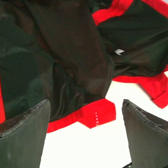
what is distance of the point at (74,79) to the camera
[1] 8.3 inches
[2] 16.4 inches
2
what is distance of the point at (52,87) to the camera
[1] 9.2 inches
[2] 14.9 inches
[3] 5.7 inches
2
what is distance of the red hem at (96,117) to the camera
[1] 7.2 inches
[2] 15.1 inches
2
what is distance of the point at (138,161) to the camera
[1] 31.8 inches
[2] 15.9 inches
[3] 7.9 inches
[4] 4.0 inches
4
